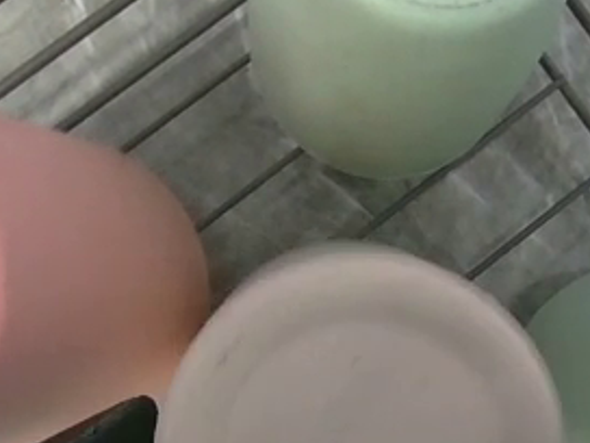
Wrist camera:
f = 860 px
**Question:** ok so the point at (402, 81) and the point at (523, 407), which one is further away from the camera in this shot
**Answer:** the point at (402, 81)

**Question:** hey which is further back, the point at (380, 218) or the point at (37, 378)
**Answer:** the point at (380, 218)

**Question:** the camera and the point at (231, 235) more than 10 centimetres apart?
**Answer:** yes

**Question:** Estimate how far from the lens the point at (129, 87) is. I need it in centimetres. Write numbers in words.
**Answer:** twenty-eight centimetres

